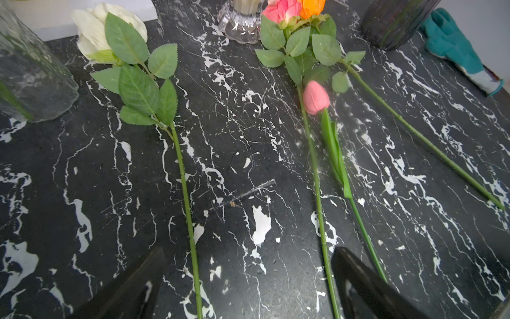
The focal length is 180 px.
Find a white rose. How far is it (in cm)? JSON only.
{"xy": [89, 19], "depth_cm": 21.4}
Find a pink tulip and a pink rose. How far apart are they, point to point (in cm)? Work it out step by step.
Pink tulip: pixel (316, 99), depth ≈ 25.7 cm
Pink rose: pixel (280, 15), depth ≈ 30.5 cm
Offset in the image plane ≈ 15.5 cm
Depth offset = 30.5 - 25.7 = 4.8 cm
Total distance = √(offset in the image plane² + depth offset²) = √(15.5² + 4.8²) = 16.2 cm
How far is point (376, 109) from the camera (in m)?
0.314
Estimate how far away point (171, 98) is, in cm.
22.0
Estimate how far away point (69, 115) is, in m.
0.221
